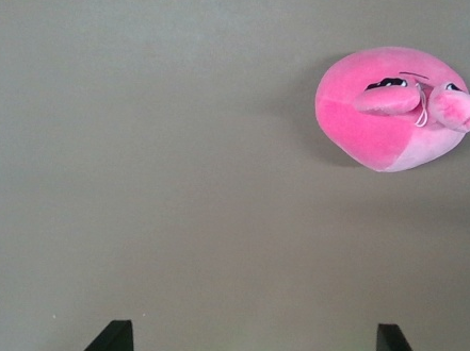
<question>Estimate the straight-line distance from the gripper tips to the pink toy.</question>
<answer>11.2 inches</answer>
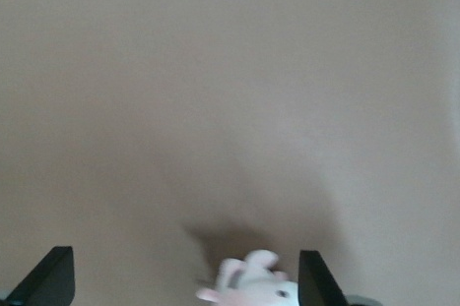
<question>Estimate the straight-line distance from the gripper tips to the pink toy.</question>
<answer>17.2 inches</answer>
